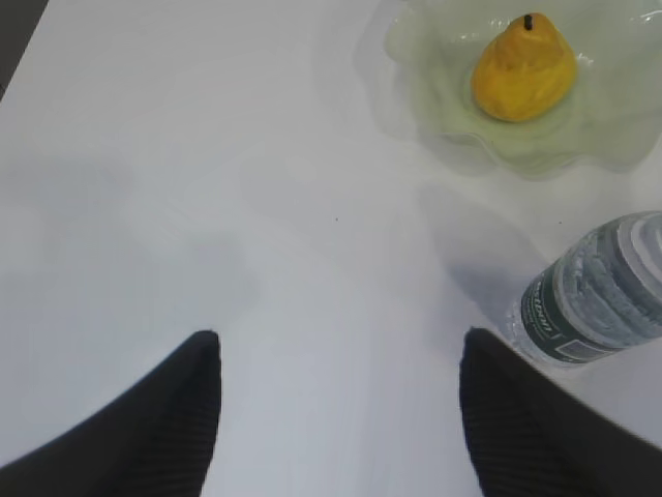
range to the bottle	10 inches
